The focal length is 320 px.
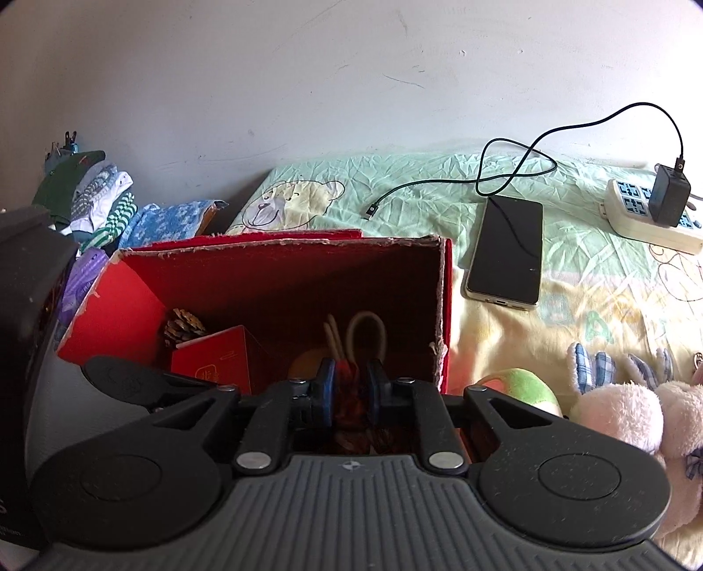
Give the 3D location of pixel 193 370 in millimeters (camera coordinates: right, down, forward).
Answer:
(-136, 73, 252)

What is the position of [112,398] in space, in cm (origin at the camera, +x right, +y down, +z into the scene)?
(-9.8, 4.6, 10.1)

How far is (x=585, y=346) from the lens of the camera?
0.769ft

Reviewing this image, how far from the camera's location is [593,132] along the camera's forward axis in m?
0.378

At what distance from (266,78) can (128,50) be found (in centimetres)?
33.6

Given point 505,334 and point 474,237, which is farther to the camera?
point 474,237

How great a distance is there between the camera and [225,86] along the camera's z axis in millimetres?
476

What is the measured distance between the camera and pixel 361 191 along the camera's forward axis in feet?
1.531

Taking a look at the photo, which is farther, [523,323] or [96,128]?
[96,128]

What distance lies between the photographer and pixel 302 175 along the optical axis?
0.539 meters

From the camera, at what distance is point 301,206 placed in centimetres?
46.8

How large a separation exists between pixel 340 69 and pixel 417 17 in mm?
146

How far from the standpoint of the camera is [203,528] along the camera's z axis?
37 millimetres

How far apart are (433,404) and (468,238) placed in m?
0.305

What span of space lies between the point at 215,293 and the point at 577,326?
1.076 feet

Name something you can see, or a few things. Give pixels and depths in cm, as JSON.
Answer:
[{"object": "open red cardboard box", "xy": [280, 259], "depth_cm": 21.6}]

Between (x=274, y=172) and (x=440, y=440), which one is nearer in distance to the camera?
(x=440, y=440)

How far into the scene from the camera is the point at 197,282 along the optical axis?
0.854ft
